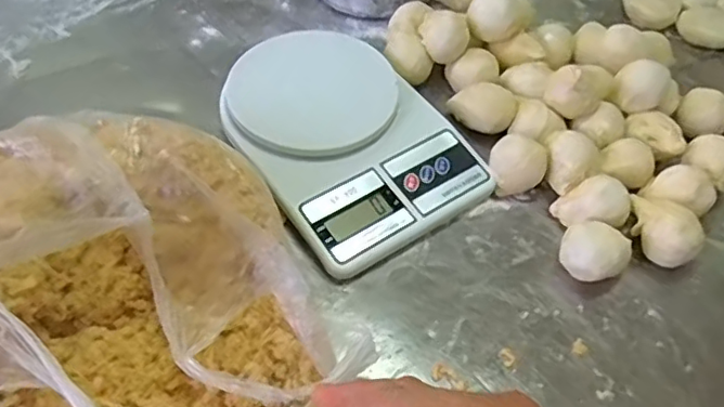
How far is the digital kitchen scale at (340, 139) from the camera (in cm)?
49.1
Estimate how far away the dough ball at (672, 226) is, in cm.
45.1
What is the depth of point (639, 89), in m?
0.49
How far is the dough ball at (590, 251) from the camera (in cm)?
44.2
